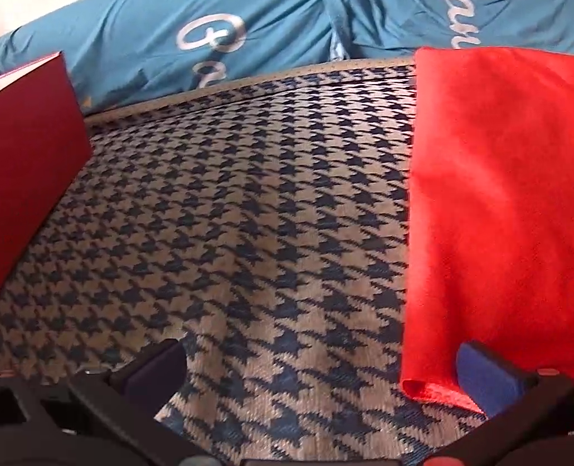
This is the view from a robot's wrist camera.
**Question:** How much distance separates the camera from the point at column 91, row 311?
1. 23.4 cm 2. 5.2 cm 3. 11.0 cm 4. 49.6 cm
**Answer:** 1

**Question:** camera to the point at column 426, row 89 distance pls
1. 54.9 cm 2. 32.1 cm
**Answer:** 2

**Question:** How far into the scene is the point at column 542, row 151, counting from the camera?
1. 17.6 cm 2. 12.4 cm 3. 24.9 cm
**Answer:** 3

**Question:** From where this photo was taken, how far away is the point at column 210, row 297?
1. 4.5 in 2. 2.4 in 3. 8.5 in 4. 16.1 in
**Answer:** 3

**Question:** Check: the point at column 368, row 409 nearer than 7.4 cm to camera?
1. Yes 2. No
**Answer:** 2

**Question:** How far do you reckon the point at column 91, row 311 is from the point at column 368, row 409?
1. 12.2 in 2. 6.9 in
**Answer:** 2

